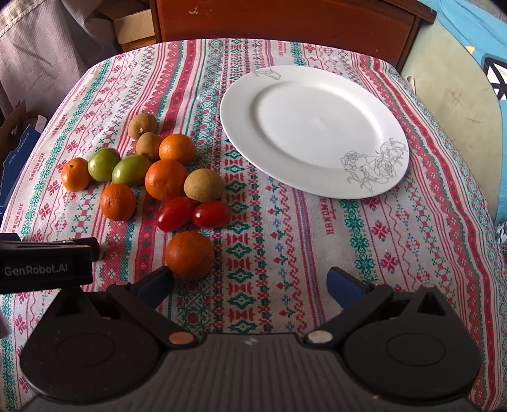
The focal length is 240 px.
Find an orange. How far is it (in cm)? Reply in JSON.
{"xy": [164, 179], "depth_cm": 16.5}
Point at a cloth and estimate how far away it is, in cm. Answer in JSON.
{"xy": [428, 230], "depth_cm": 18.0}
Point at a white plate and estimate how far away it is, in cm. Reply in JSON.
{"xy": [310, 127], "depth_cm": 22.6}
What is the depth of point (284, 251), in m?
0.167
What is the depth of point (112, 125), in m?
0.219
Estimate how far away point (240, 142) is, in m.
0.198
